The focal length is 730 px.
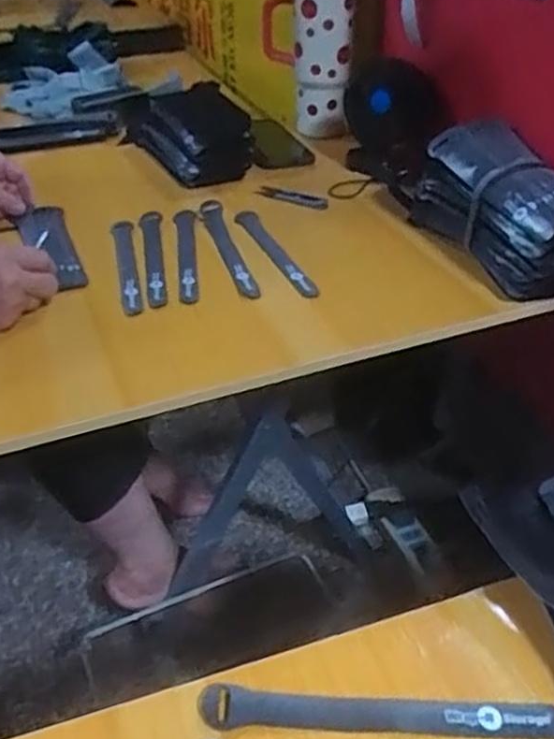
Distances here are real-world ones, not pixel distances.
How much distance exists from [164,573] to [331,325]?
459 millimetres

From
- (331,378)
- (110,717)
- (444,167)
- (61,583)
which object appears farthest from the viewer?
(331,378)

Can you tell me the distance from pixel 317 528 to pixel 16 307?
0.69m

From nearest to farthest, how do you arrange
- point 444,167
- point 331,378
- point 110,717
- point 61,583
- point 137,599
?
point 110,717
point 444,167
point 137,599
point 61,583
point 331,378

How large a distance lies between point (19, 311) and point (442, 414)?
84.5 centimetres

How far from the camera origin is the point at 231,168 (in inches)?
40.06

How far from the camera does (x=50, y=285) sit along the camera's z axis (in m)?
0.73

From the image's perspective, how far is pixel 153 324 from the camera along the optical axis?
71.1 centimetres

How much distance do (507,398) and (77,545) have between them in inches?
30.63

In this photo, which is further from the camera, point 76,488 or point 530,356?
point 530,356

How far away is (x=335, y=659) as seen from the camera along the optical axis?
45.4 cm

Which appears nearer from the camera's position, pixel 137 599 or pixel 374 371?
pixel 137 599

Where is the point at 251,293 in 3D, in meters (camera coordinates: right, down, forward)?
(-0.027, -0.079, 0.742)

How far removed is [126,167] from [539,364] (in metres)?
0.76

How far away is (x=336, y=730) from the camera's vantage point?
1.379ft

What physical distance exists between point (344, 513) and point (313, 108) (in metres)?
0.67

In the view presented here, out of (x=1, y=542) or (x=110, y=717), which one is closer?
(x=110, y=717)

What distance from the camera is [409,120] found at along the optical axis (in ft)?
3.33

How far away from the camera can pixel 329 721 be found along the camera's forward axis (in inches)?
16.71

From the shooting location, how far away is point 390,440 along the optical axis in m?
1.36

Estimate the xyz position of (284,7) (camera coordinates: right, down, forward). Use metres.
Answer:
(0.013, -0.646, 1.266)

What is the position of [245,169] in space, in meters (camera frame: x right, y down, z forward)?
(-0.045, -0.287, 1.026)

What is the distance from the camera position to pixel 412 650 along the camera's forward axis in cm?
46.4
